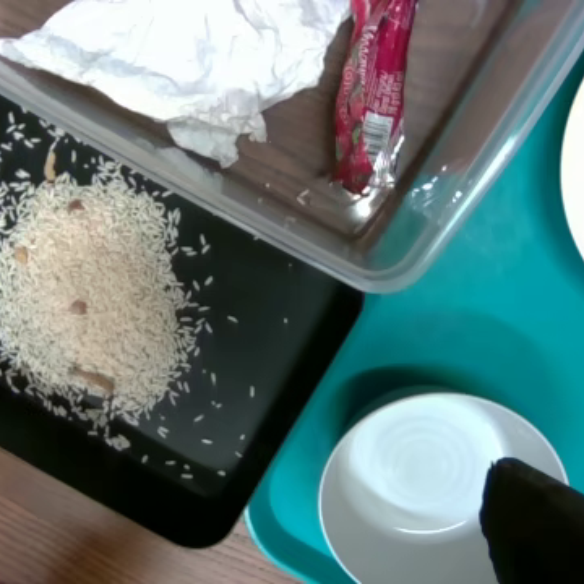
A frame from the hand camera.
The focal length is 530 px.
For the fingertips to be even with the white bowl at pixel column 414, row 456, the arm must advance 0.16 m.
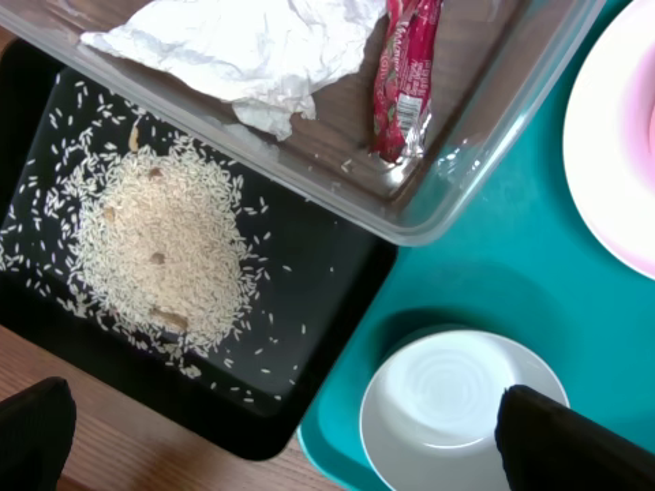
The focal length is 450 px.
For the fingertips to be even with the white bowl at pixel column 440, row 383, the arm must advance 0.16 m.
